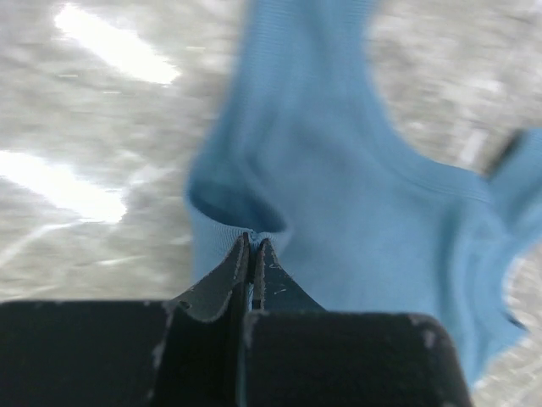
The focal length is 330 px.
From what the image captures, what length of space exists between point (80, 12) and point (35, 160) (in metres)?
0.078

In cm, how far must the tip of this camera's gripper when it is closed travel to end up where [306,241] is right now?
8.5

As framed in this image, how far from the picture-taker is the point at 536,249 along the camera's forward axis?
289 mm

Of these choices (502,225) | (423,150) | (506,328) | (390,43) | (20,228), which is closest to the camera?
(20,228)

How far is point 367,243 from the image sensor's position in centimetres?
24.2

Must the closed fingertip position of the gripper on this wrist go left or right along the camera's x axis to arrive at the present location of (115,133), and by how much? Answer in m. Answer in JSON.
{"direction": "left", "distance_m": 0.078}

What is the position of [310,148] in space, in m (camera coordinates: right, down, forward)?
(0.026, -0.036, 0.209)

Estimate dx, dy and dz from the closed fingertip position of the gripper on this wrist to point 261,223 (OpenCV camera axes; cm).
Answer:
(0.0, -0.7, 6.0)

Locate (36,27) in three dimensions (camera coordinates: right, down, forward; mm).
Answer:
(-111, -85, 157)

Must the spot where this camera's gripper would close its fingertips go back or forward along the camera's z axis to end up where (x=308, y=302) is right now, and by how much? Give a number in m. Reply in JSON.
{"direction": "back", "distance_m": 0.070}

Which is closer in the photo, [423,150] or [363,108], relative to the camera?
[363,108]

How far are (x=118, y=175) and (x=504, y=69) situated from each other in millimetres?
263

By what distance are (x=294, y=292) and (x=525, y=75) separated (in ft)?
0.841

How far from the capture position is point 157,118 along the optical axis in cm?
18.2

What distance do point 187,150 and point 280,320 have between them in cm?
17.2

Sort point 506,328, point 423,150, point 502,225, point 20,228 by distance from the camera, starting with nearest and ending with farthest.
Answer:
point 20,228 → point 423,150 → point 502,225 → point 506,328

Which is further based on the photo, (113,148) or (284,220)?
(284,220)

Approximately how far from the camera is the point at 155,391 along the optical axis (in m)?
0.033

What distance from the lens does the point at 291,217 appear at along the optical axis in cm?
22.0

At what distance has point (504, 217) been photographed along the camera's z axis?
0.263m

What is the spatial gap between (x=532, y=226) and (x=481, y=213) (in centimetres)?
6.8

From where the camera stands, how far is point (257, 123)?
0.195m

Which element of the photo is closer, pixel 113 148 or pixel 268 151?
pixel 113 148

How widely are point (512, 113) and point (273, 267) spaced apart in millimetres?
239

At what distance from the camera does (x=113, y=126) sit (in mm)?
178

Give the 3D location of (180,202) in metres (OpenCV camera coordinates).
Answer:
(-0.053, -0.002, 0.199)

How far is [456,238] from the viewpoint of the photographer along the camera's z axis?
0.251 m
